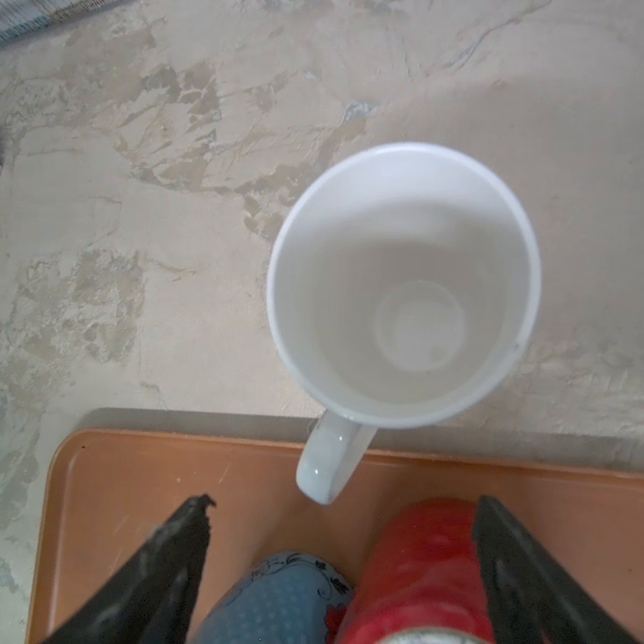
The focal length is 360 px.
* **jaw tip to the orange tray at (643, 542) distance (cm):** 15.4
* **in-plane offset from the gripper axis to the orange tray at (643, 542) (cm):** right 13.4 / down 6.7
